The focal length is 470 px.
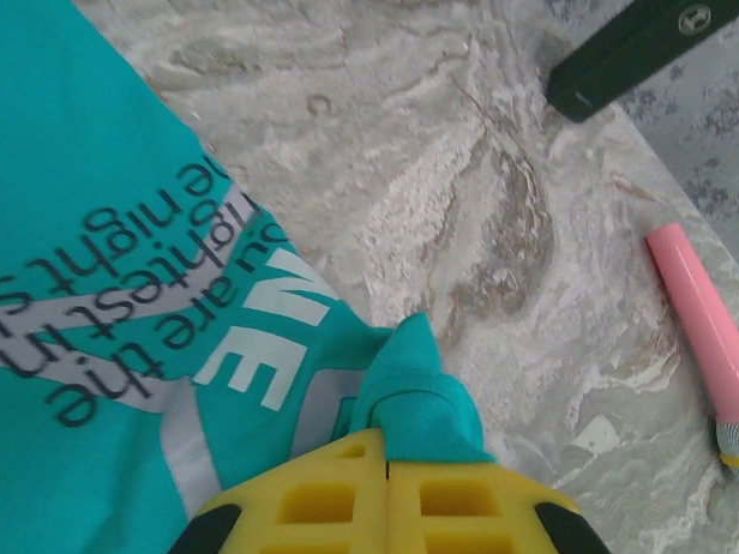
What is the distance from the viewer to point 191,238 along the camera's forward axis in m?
0.183

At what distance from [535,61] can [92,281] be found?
1.021 feet

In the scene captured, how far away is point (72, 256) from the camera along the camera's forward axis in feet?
0.540

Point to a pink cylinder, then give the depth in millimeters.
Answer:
(708, 326), 295 millimeters

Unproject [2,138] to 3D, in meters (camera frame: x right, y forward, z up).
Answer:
(-0.128, 0.165, 0.048)

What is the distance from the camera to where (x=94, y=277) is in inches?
6.52

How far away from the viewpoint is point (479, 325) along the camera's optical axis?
24.3cm

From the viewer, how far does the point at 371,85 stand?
0.839ft

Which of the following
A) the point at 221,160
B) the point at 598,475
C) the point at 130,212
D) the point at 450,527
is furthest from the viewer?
the point at 598,475

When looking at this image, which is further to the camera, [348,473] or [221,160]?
[221,160]

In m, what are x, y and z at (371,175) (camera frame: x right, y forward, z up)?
(0.001, 0.239, 0.051)

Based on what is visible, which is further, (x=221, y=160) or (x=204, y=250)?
(x=221, y=160)

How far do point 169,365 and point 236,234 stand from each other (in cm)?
5.6

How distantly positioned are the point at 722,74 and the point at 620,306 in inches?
9.44

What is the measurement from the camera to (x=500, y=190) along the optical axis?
0.911 feet

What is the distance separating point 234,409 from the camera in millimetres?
168

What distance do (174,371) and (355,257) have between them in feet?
0.306

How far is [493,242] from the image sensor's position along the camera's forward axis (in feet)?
0.864
